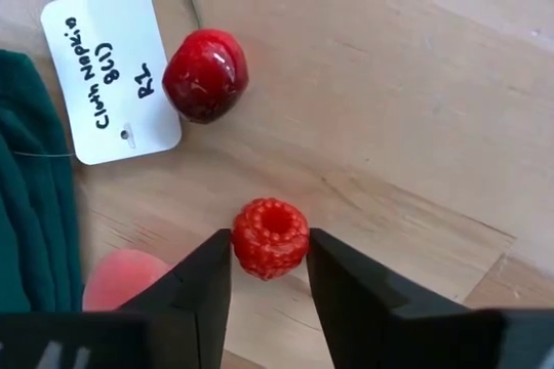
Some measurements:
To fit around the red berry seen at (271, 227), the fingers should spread 2.3 cm.
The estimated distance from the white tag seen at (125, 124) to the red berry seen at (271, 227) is 5.6 cm.
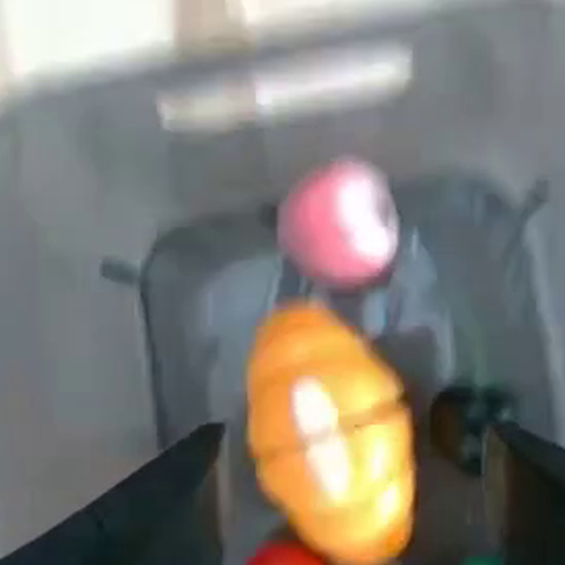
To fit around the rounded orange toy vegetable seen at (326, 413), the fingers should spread 4.3 cm.
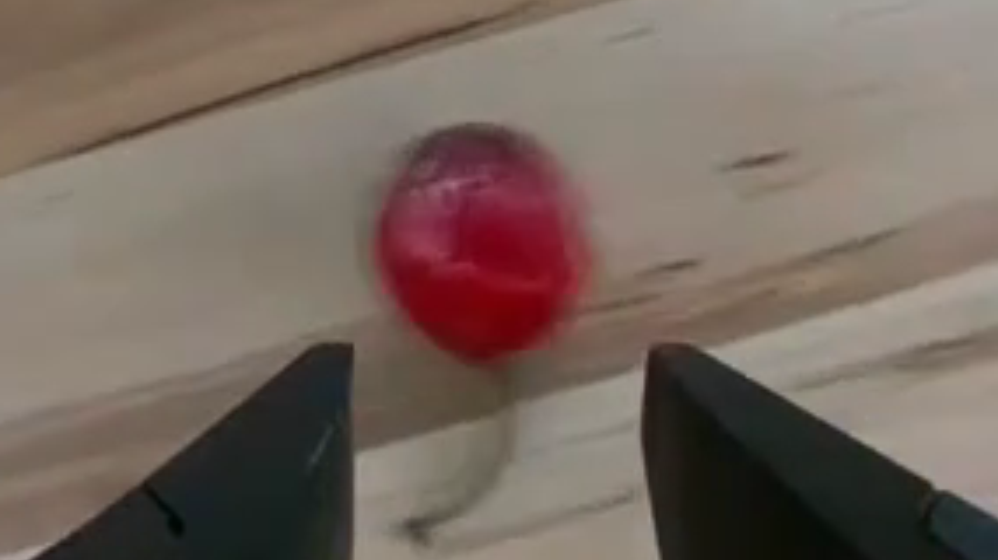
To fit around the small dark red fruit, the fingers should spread 2.2 cm.
